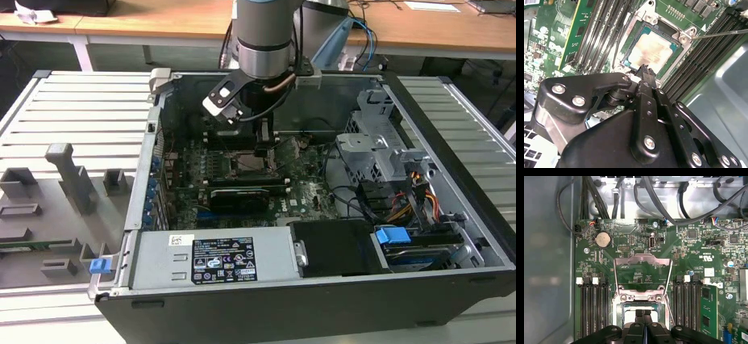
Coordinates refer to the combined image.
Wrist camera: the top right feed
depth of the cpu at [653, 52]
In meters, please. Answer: approximately 0.163 m
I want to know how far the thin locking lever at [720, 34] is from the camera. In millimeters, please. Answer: approximately 122 mm
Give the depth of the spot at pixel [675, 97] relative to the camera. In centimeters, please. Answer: approximately 20.7 cm
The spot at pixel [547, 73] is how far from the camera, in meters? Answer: approximately 0.190 m
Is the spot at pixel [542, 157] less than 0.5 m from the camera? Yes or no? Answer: yes
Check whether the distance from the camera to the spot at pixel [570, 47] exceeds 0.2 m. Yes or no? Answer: no
